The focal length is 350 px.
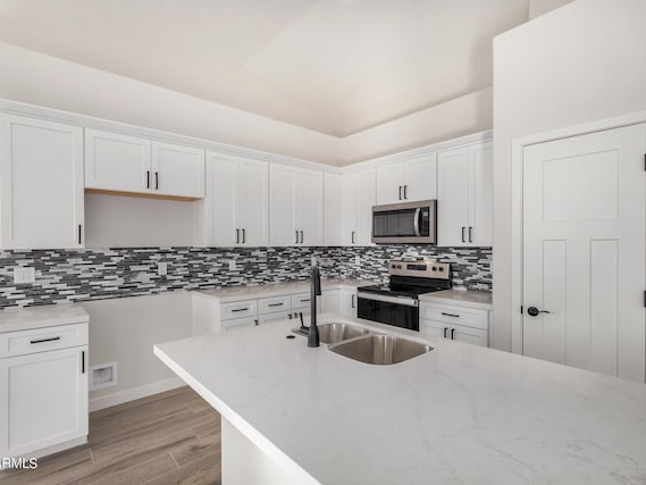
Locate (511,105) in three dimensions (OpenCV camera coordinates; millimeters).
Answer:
(1394, -1015, 2610)

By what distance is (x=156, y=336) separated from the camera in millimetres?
3424

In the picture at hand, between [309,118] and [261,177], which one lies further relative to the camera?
[309,118]

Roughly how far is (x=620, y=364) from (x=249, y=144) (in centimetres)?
383

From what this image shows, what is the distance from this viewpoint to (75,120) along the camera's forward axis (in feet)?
8.76

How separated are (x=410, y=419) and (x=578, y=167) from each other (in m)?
2.16

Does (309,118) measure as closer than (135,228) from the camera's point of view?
No

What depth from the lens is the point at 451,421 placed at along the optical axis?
3.23 feet

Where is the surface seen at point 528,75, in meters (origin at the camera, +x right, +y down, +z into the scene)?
(1.46, -1.19, 2.51)

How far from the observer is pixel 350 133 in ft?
16.8

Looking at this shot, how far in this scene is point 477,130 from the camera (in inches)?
141

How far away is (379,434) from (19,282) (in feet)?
10.1

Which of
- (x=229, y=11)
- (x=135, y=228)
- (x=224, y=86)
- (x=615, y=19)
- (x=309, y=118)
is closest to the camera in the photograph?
(x=615, y=19)

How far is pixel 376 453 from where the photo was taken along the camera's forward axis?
0.84 metres

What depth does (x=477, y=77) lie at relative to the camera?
3.60 m

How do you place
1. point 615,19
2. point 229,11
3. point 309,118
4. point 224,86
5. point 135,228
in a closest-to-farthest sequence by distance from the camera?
1. point 615,19
2. point 229,11
3. point 135,228
4. point 224,86
5. point 309,118

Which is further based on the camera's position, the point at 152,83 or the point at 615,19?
the point at 152,83

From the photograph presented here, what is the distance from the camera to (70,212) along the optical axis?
2.66 meters

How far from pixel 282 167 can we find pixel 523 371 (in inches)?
127

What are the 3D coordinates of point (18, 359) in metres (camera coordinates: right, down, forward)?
(-1.96, 0.75, 2.26)

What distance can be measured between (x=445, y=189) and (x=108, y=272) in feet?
10.7

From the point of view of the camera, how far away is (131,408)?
310cm

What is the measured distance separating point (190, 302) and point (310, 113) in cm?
292
